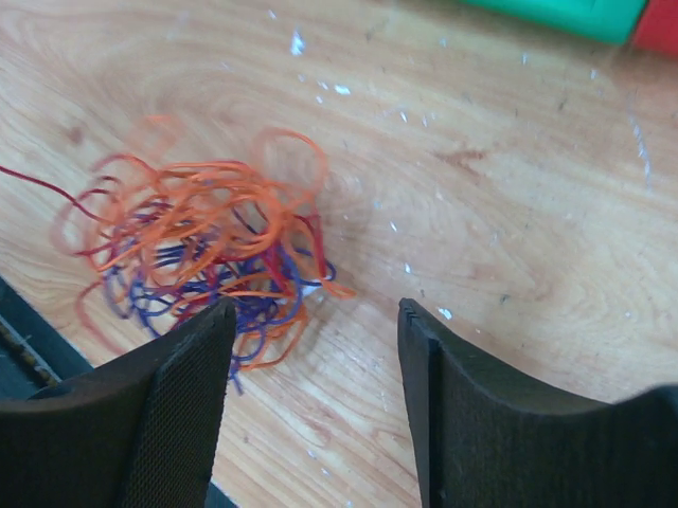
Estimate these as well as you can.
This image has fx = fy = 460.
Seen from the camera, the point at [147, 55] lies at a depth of 11.7 inches.
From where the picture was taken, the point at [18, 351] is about 12.6 inches away.
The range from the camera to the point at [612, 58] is 7.5 inches.
